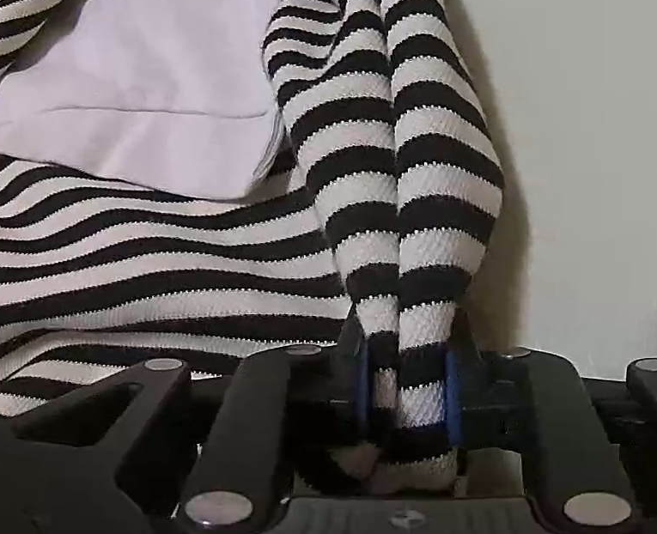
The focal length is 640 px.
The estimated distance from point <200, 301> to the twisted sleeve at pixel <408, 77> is 9.1 cm.
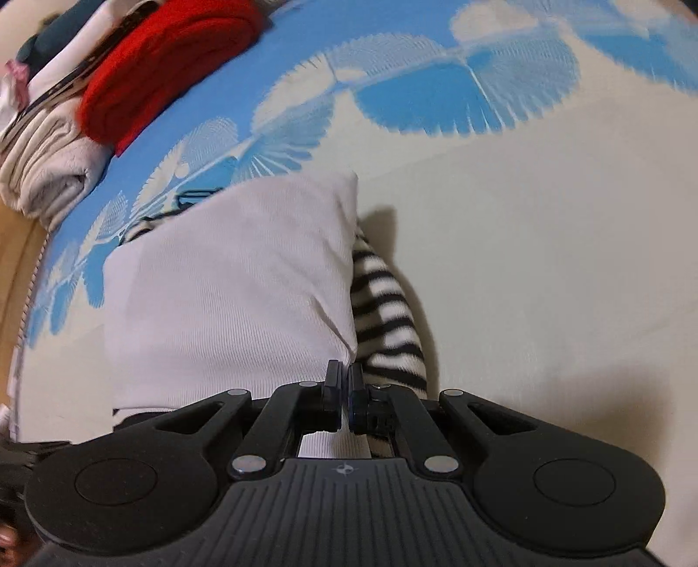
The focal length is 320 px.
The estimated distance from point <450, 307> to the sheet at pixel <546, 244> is 7.8 cm.
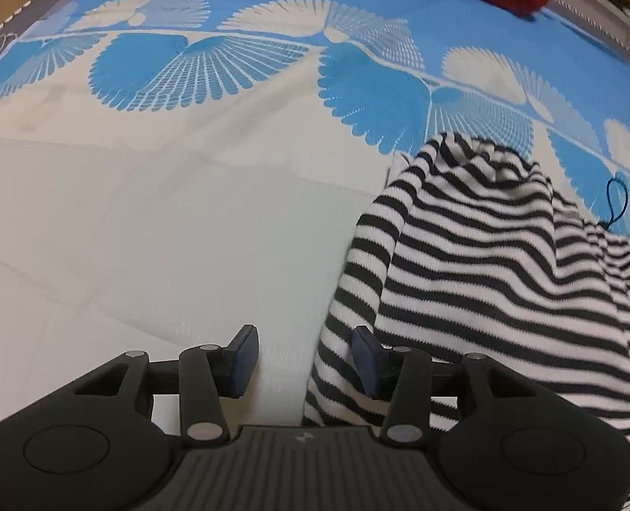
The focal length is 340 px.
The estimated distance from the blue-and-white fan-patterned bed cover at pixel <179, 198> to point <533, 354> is 26.5 cm.
